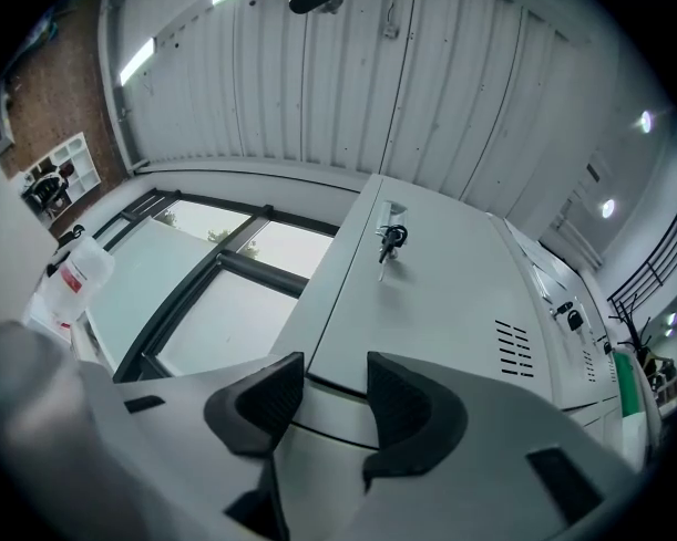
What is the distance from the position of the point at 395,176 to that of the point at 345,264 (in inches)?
56.89

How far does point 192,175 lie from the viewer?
152.9 cm

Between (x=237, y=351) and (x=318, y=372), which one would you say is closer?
(x=318, y=372)

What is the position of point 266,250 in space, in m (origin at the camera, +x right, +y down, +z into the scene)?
(-0.568, -0.158, 1.249)

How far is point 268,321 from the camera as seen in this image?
32.81 inches

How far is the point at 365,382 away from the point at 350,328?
0.04m

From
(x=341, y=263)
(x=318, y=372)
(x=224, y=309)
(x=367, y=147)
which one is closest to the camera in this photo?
(x=318, y=372)

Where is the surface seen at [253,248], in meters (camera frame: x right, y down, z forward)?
(-0.688, -0.179, 1.252)

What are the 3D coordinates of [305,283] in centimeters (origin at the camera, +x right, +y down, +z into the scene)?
(-19.5, 7.8, 96.4)

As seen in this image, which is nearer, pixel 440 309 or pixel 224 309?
pixel 440 309

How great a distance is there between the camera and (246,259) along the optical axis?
1040 mm

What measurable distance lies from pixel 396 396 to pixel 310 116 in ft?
5.56

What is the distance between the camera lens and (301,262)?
120.3 centimetres

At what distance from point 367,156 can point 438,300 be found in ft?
4.82

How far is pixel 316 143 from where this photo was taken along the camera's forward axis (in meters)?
1.25

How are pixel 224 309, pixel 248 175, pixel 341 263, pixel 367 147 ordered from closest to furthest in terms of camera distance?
pixel 341 263 → pixel 224 309 → pixel 367 147 → pixel 248 175

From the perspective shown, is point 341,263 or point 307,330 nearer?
point 307,330

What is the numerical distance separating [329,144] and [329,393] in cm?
162.4

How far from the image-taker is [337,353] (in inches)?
4.25

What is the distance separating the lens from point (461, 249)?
0.18 meters

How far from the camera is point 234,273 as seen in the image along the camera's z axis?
101.3cm

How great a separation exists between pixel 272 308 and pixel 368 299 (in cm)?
87.5

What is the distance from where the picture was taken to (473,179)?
1047 millimetres
